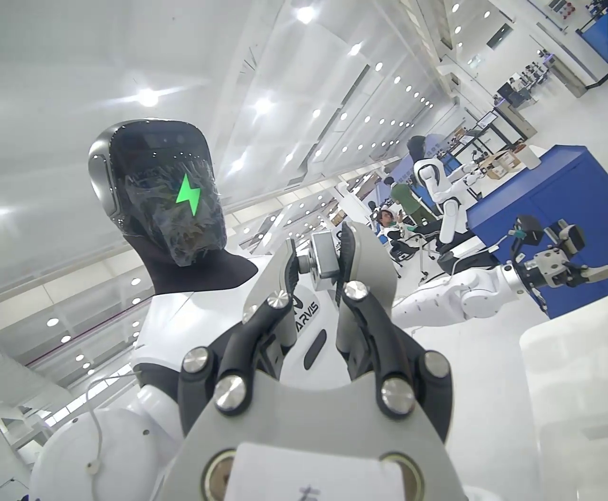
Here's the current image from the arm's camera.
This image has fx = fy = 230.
Taking pixel (467, 391) as the reference, pixel (85, 210) is farther away by 1.75 meters.
From the look of it, pixel (319, 163) is 7.04 meters from the camera.
In camera coordinates, pixel (289, 332) has a depth of 0.09 meters.
